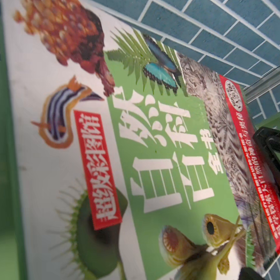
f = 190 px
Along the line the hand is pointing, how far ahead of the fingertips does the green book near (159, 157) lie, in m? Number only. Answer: 0.040
